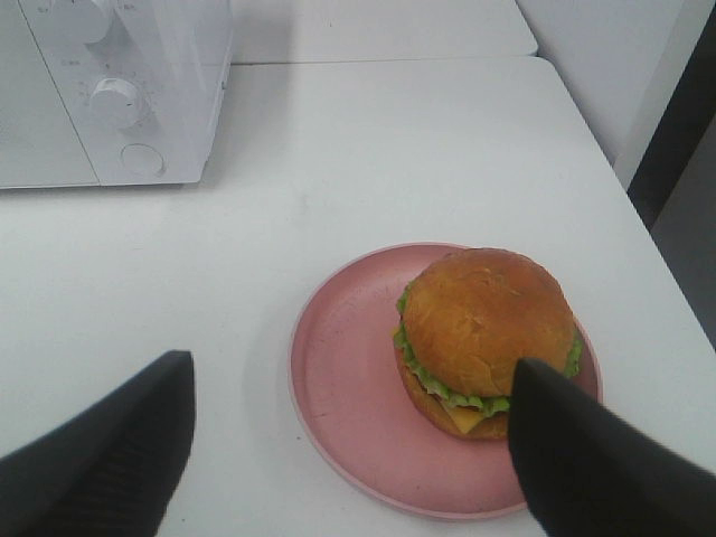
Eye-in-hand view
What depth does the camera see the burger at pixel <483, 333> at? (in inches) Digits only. 12.3
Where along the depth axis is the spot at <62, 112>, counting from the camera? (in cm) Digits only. 46.3
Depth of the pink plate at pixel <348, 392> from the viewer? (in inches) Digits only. 15.4
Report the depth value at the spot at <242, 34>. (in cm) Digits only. 74.7
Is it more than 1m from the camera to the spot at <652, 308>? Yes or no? no
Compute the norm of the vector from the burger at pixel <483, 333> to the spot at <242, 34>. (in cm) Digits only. 59.2
